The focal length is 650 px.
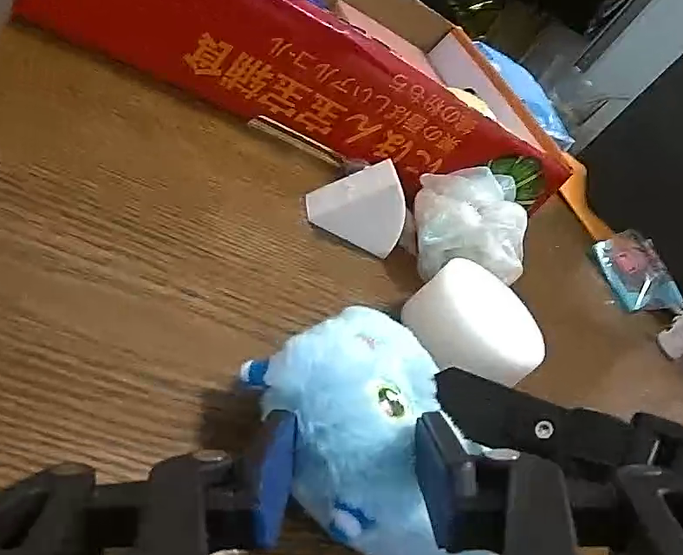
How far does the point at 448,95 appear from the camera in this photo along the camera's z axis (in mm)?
323

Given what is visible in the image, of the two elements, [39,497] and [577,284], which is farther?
[577,284]

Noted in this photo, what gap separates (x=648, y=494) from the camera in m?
0.087

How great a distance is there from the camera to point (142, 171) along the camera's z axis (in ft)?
0.779

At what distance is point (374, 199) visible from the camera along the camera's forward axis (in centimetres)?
28.6

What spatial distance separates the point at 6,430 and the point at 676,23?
275.5cm

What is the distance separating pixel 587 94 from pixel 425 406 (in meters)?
0.658

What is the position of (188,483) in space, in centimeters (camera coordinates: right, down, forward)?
(-2.4, 3.2, 9.5)

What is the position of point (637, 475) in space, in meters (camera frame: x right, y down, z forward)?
(0.048, 0.033, 0.095)

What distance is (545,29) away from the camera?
135.67 inches

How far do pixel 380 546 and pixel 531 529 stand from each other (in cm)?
7.7

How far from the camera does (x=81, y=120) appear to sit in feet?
0.767

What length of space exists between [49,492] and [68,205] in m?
0.132

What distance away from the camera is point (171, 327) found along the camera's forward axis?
0.194 metres

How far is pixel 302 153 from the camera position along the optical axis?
333mm

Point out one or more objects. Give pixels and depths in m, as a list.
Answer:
- red cardboard box (267, 74): 0.299 m

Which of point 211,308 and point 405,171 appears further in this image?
point 405,171

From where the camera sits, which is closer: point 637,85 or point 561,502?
point 561,502
